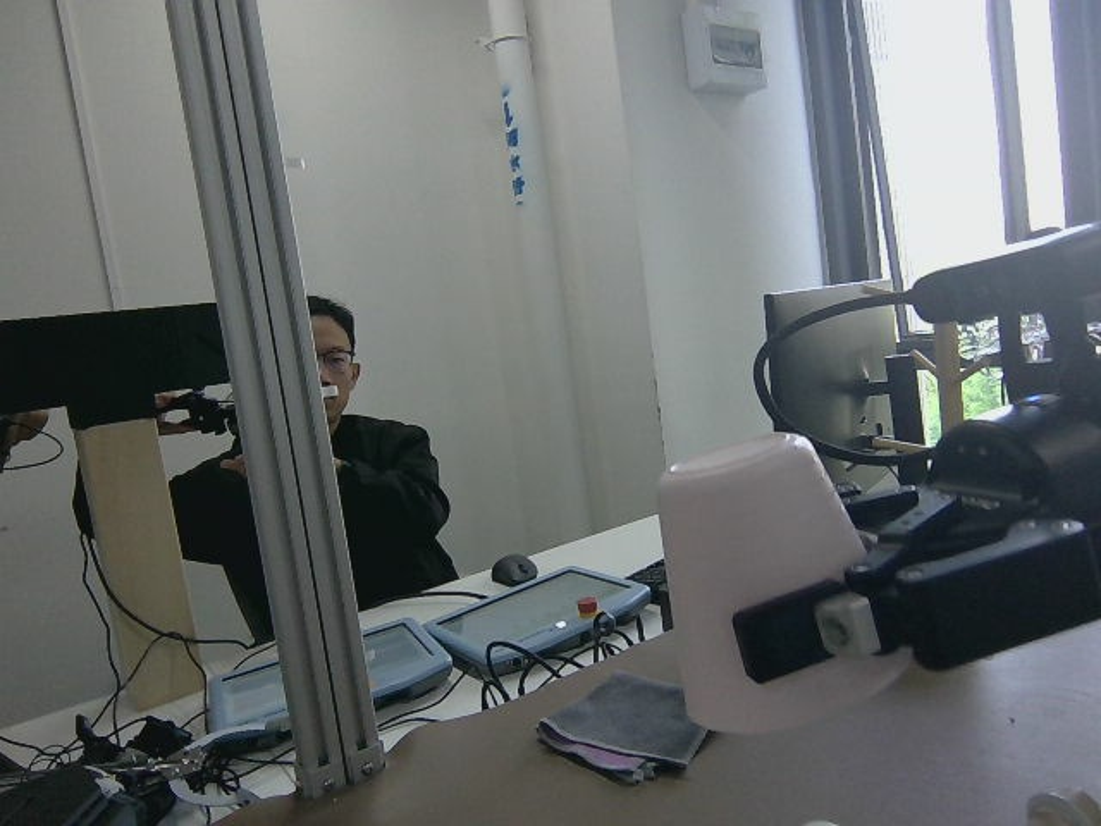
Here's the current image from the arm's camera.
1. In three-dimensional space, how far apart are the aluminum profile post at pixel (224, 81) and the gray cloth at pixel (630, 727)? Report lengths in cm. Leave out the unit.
59.2
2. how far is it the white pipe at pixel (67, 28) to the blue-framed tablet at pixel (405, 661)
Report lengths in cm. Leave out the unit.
214.5
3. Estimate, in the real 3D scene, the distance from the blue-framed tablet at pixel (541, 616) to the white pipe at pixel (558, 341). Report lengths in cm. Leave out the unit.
169.0
